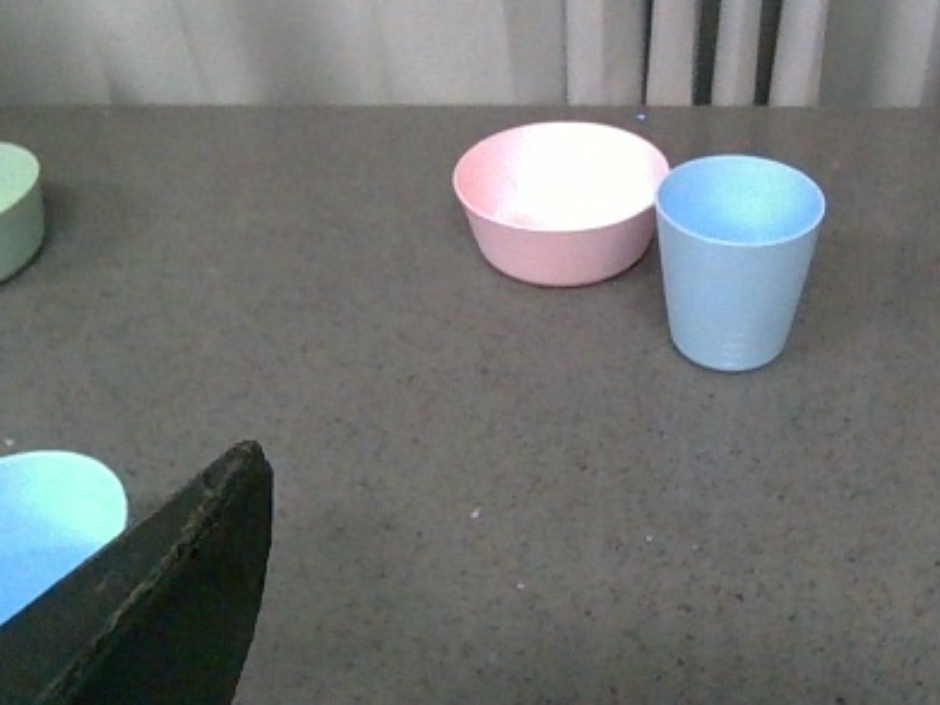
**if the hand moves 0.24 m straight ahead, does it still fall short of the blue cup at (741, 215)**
yep

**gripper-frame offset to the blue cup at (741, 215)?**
right: 0.069 m, down: 0.155 m and forward: 0.346 m

